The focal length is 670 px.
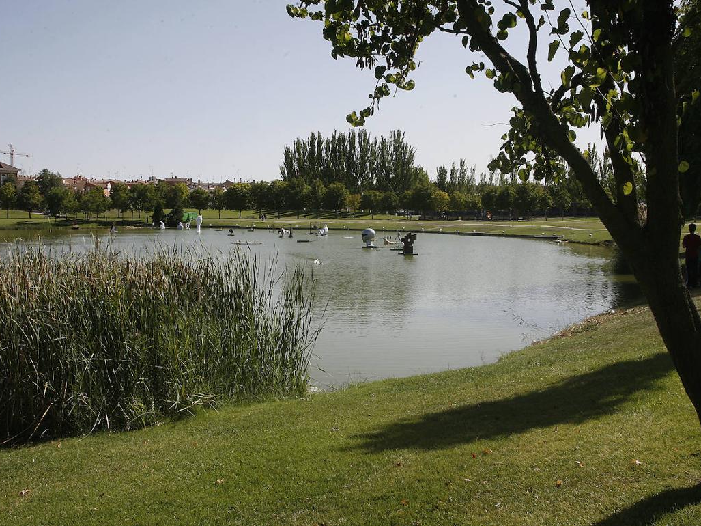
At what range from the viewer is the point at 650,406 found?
745 centimetres

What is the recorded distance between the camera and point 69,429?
8.91 metres

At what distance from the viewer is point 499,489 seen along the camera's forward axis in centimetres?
565

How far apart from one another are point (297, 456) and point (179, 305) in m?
4.50

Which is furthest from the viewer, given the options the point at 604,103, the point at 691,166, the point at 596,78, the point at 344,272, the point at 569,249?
the point at 569,249

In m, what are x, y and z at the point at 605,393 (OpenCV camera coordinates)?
(3.10, 1.60, 8.34)

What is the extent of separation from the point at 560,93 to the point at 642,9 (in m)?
0.92

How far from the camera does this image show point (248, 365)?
36.9 feet

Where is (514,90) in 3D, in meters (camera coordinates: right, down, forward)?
(1.19, -1.25, 4.93)

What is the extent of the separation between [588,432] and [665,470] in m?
1.18

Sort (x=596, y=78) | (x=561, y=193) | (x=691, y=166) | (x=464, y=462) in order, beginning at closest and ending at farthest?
(x=596, y=78)
(x=464, y=462)
(x=691, y=166)
(x=561, y=193)

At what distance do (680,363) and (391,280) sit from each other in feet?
83.3

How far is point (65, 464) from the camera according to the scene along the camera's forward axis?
7.28 meters

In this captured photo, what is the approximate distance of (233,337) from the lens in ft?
36.6

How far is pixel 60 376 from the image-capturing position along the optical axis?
8.95m

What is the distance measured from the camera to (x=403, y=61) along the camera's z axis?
250 inches

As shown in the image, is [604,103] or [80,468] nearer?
[604,103]

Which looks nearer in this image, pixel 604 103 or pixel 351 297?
pixel 604 103

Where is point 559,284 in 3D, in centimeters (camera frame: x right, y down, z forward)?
(873, 90, 2854)

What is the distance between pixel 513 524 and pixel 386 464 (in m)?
1.78

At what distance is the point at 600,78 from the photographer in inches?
171

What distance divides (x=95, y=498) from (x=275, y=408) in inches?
150

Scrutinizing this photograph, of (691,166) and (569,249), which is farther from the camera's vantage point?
(569,249)
